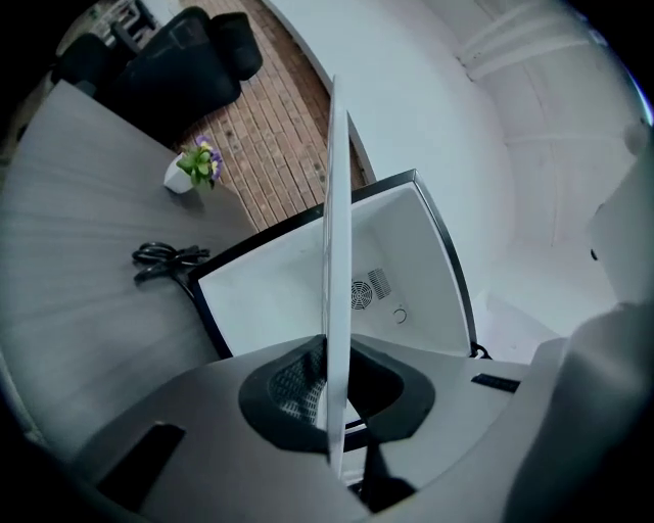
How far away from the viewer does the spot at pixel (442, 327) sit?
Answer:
About 285 mm.
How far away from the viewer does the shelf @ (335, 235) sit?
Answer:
About 87 mm.
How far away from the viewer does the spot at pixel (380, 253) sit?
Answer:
About 440 mm.
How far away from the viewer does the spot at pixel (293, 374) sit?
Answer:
About 71 mm.
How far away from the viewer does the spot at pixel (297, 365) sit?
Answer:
About 74 mm.
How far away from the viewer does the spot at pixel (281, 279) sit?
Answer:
About 424 mm.
